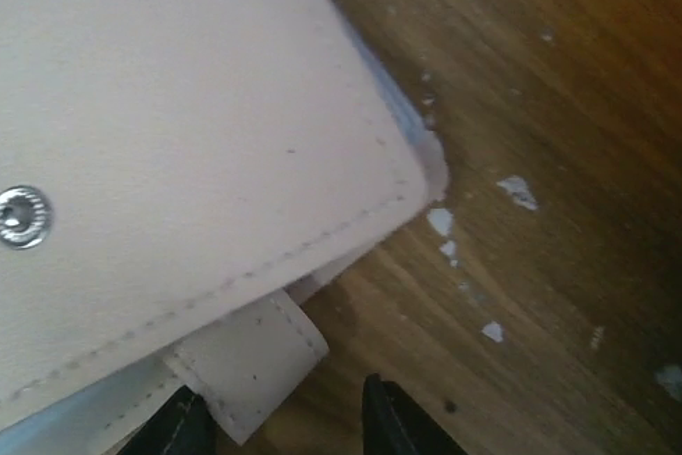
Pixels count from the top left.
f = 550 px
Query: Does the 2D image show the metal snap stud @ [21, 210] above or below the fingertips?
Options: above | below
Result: above
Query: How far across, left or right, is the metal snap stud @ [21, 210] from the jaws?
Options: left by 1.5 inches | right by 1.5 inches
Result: left by 1.5 inches
